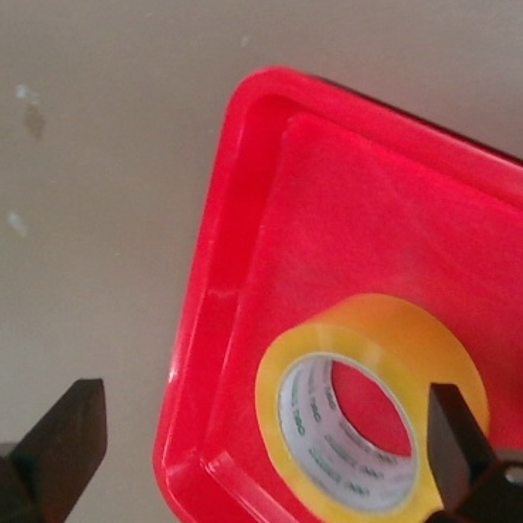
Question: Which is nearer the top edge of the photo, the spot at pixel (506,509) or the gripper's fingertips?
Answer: The gripper's fingertips.

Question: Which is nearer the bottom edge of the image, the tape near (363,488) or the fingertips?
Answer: The tape near (363,488).

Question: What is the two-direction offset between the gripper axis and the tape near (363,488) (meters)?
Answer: 0.040 meters to the right, then 0.105 meters down.

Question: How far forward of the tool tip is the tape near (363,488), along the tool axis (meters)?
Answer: About 0.108 meters.

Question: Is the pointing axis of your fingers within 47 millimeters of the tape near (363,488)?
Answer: no

